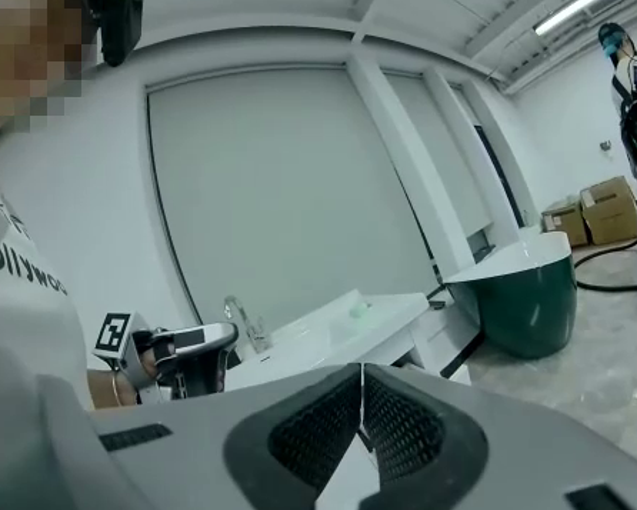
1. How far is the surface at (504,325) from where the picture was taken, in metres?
0.790m
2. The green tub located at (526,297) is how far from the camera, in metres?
0.634m
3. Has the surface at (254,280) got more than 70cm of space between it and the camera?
Yep
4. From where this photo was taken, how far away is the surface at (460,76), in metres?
1.900m
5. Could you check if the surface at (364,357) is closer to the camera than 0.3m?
Nope
